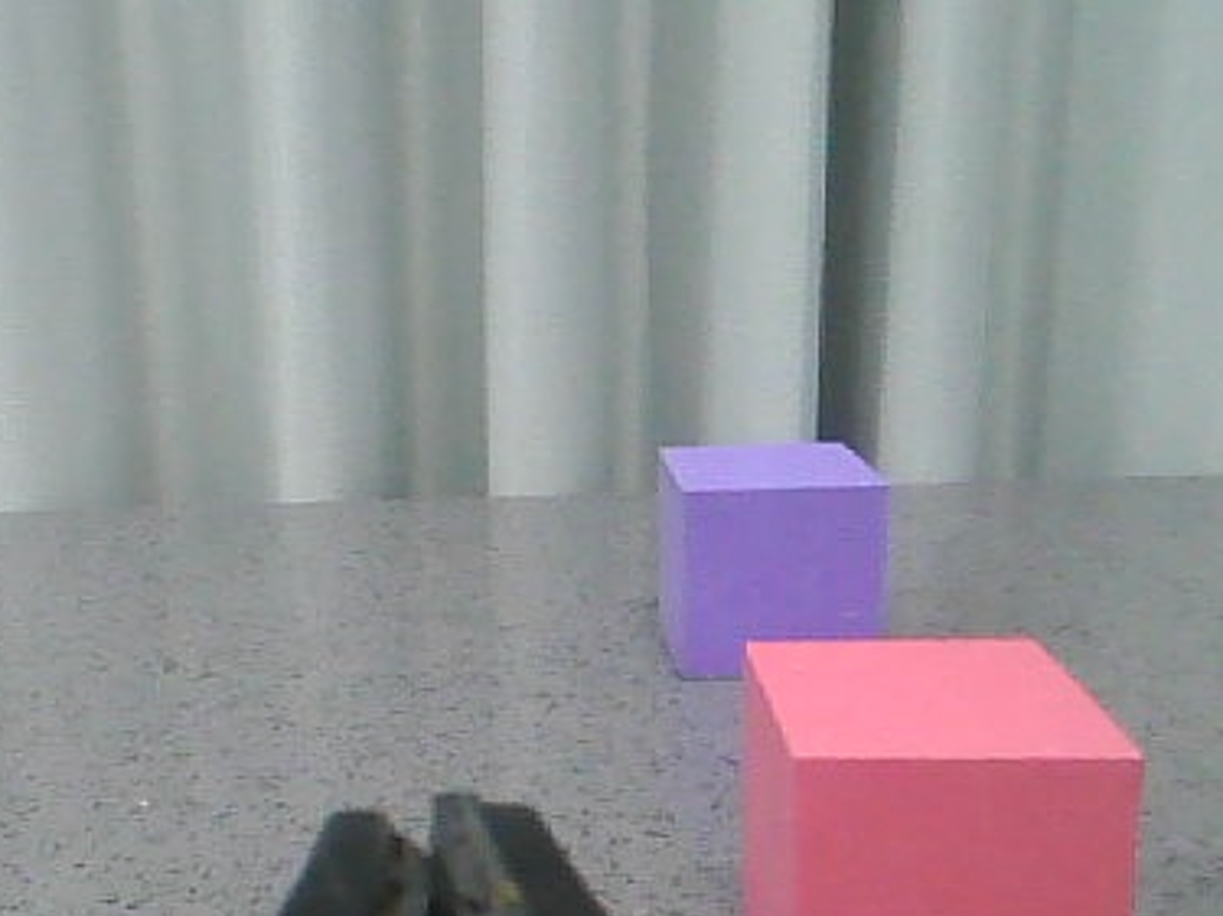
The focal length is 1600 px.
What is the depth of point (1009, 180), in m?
0.701
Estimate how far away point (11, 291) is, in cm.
69.8
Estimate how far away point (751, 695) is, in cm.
33.0
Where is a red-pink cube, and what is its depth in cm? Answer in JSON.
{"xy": [937, 800], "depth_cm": 28.2}
